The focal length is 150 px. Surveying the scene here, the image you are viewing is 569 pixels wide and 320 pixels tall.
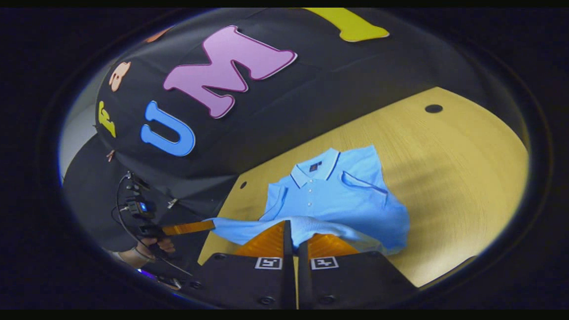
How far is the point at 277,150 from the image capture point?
2.016 ft

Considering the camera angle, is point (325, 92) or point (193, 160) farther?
point (193, 160)

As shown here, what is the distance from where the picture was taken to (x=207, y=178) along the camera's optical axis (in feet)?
2.56

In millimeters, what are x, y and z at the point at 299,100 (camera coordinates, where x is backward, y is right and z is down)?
(-433, 43, -212)

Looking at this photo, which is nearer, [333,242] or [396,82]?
[333,242]

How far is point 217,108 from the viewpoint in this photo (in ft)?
1.41

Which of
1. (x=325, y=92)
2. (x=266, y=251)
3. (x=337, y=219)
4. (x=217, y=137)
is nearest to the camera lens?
(x=266, y=251)

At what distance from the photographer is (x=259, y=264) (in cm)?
6.2

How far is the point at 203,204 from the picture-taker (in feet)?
2.77

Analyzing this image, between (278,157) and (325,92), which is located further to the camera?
(278,157)

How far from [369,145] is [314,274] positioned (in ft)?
1.25

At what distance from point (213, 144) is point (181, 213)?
0.70m

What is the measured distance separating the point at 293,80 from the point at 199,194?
0.86 meters

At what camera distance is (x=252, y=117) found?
0.49 metres

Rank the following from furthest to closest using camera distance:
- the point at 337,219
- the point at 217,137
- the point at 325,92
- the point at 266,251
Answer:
the point at 217,137 → the point at 325,92 → the point at 337,219 → the point at 266,251

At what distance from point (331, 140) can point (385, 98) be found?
27.7 cm

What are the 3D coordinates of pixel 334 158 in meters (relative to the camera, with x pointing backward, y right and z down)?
(-0.402, 0.138, -0.006)

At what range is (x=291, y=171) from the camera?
51.2 centimetres

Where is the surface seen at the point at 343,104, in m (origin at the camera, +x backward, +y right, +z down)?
(-0.429, 0.191, -0.209)

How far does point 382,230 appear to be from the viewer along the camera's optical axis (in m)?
0.18

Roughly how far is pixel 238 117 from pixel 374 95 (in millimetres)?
473

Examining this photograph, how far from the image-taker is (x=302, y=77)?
36.2 cm

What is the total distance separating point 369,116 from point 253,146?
0.46 meters
